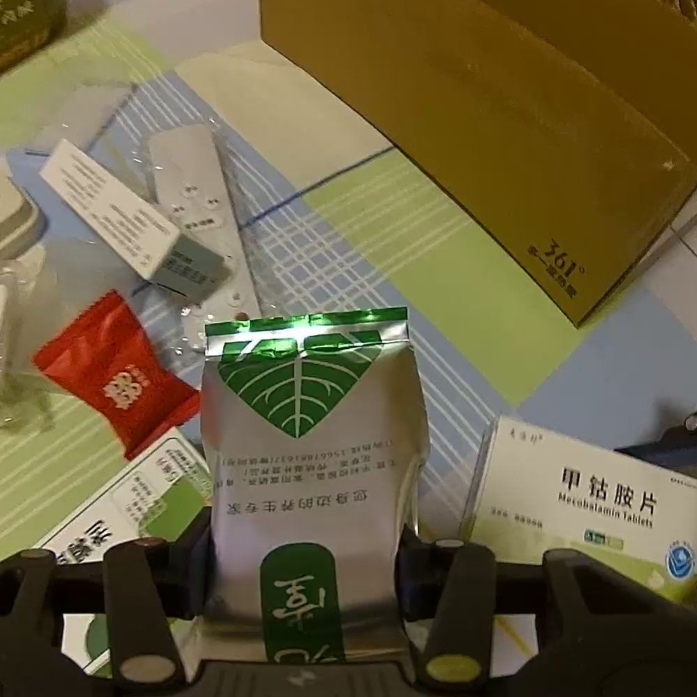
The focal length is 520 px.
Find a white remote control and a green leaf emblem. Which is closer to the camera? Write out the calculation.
White remote control: pixel (202, 214), depth ≈ 26.5 cm
Green leaf emblem: pixel (298, 388), depth ≈ 11.8 cm
Depths: 11.8 < 26.5
Answer: green leaf emblem
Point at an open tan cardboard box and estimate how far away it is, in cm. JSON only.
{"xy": [523, 128], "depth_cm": 21.4}
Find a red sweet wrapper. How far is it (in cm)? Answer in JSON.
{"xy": [116, 379], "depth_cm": 21.6}
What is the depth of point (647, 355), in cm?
26.2
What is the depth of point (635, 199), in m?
0.182
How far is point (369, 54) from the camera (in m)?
0.272
